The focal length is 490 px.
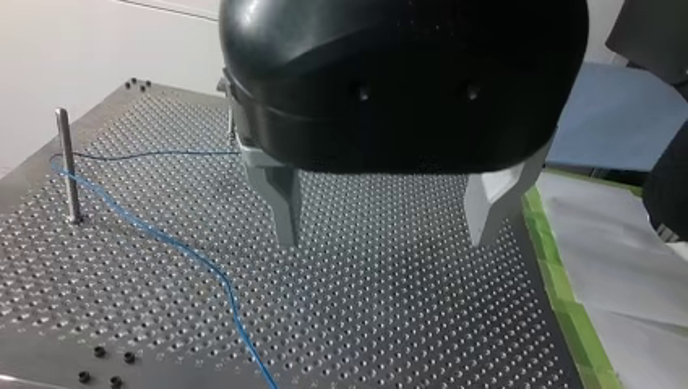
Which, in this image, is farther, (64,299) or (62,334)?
(64,299)

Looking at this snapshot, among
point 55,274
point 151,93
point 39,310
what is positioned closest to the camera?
point 39,310

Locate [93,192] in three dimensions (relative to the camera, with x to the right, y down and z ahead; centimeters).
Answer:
(-36.4, -2.5, 70.2)

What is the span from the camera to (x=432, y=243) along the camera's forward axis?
2.489 feet

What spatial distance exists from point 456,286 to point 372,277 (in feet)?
0.396

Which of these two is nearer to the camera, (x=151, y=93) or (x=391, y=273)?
(x=391, y=273)

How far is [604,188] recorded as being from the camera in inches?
41.33

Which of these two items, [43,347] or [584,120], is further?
[584,120]

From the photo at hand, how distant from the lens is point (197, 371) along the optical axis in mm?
498

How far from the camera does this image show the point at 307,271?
0.653 meters

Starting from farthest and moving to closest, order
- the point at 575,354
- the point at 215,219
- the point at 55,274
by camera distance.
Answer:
the point at 215,219, the point at 575,354, the point at 55,274

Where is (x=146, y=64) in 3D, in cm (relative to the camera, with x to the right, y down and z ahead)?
(-61.7, -44.5, 150.7)

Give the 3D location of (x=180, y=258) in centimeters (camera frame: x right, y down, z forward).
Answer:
(-21.4, 6.2, 62.6)

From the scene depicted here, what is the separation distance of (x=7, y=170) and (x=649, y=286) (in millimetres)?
1966

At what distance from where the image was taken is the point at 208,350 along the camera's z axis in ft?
1.707

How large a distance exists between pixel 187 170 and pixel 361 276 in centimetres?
34.1

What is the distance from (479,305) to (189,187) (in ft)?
1.515

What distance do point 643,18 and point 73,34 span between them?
5.197ft

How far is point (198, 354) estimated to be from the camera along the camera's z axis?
516 millimetres

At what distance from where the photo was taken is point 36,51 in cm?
150.2

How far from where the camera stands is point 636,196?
105.3cm

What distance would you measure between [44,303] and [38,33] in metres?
1.278

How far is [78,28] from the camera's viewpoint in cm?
145.4
